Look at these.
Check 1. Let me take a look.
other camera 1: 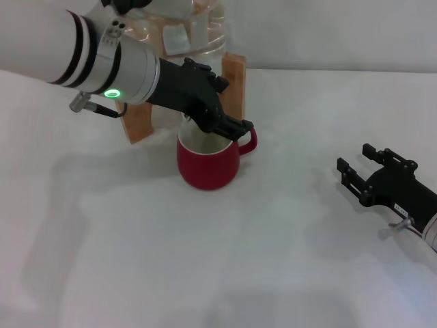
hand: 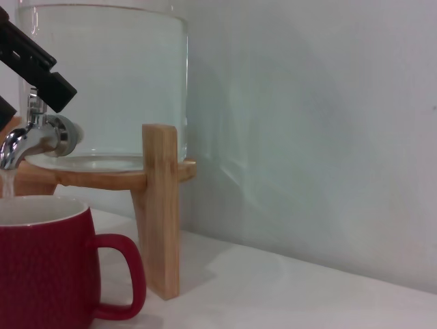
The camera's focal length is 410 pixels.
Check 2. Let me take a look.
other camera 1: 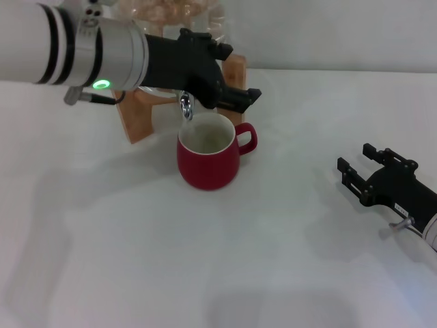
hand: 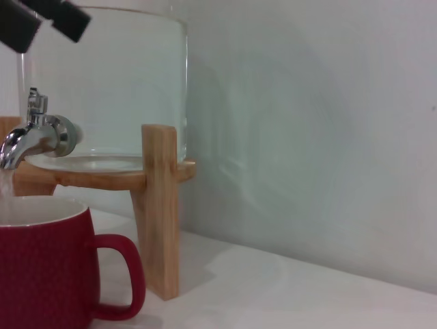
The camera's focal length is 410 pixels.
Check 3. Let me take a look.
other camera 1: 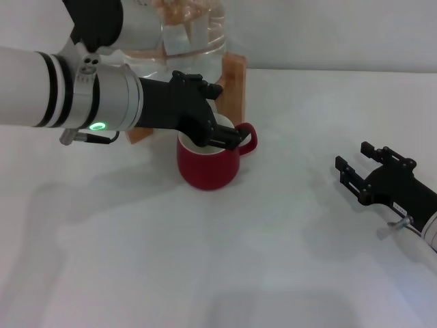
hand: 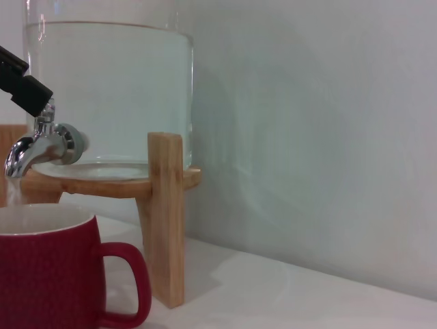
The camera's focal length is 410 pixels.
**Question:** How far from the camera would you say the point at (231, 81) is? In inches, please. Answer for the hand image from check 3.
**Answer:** 18.4

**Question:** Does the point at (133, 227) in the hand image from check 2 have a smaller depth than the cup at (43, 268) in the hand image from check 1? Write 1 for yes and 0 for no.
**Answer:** 0

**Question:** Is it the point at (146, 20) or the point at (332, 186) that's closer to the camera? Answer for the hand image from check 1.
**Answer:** point at (146, 20)

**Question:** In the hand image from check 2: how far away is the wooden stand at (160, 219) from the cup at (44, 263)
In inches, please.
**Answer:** 4.0

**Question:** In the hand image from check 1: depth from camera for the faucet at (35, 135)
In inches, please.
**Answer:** 12.2

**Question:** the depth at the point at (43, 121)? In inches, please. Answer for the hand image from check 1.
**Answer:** 12.3

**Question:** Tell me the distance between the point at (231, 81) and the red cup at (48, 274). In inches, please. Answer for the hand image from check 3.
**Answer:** 11.4

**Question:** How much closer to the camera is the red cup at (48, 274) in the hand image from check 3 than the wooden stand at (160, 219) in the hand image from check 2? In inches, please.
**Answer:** 3.2

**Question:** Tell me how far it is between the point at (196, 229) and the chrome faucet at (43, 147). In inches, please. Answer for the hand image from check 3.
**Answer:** 10.3

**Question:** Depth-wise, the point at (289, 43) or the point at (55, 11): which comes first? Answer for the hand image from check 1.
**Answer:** point at (55, 11)

